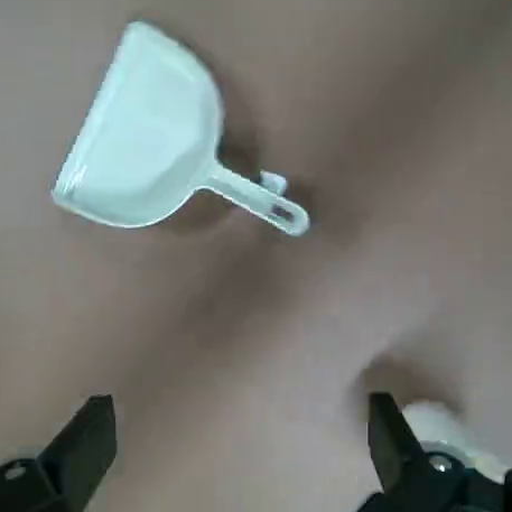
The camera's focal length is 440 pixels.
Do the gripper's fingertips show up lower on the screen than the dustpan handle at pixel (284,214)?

yes

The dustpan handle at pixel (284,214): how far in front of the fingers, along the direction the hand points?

33.0cm

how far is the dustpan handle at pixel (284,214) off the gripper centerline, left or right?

right: 2.3cm

